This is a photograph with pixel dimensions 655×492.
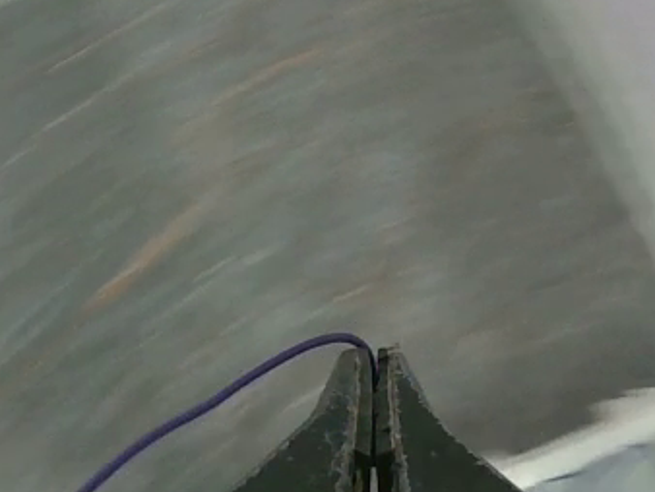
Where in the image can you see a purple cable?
(214, 403)

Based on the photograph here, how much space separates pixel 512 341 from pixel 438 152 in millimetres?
112

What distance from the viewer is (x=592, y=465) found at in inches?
15.25

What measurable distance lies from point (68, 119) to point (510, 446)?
0.29m

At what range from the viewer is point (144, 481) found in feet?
1.24

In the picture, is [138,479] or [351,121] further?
[351,121]

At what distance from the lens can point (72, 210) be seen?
1.313ft

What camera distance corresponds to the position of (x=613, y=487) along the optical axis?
385 mm

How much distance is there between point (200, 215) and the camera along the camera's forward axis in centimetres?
40.4

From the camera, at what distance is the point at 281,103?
1.372 feet

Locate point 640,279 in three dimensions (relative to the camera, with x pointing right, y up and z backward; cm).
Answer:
(17.6, -1.9, -41.3)

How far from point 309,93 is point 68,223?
0.471 feet

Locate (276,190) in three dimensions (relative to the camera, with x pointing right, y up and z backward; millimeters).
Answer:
(-27, 29, -409)

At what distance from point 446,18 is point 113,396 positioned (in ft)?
0.90

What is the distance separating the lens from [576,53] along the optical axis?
440 millimetres

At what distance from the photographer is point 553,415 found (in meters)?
0.40
